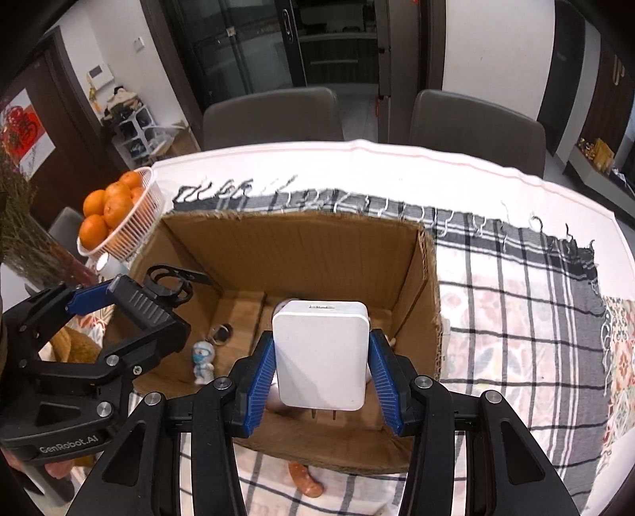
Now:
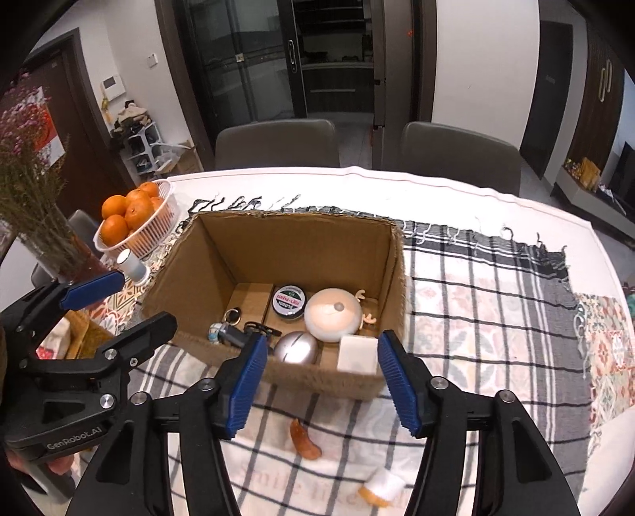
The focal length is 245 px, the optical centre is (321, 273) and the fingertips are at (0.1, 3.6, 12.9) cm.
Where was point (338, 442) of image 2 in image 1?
[342, 479]
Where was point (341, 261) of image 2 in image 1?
[348, 269]
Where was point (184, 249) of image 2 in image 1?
[150, 259]
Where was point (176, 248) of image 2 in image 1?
[140, 258]
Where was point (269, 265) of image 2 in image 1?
[259, 270]
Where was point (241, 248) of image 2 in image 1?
[220, 254]
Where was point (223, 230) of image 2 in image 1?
[195, 234]
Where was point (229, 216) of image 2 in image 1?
[198, 219]
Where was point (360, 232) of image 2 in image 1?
[374, 236]
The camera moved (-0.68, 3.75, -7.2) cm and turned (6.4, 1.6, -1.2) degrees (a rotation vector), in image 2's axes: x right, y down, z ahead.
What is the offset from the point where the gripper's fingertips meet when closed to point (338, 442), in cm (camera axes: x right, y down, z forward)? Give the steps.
Same point in image 1: (342, 479)
Lens distortion: too large to triangulate
Estimated depth ≈ 23.5 cm
Right of the camera ≈ 2.0 cm
Down from the camera ≈ 19.7 cm
From the fingertips = (right, down, depth) − fingertips = (2.0, 19.7, 23.5) − (0.1, 3.6, 12.9) = (1.9, 16.1, 10.6) cm
Between the fingers? no
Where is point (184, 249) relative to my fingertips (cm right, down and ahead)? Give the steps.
Same point in image 1: (150, 259)
Lens distortion: too large to triangulate
Estimated depth ≈ 24.9 cm
Right of the camera ≈ -15.7 cm
Down from the camera ≈ -2.7 cm
From the fingertips = (right, down, depth) − fingertips = (-15.7, -2.7, 24.9) − (0.1, 3.6, 12.9) = (-15.8, -6.3, 12.0) cm
Between the fingers? no
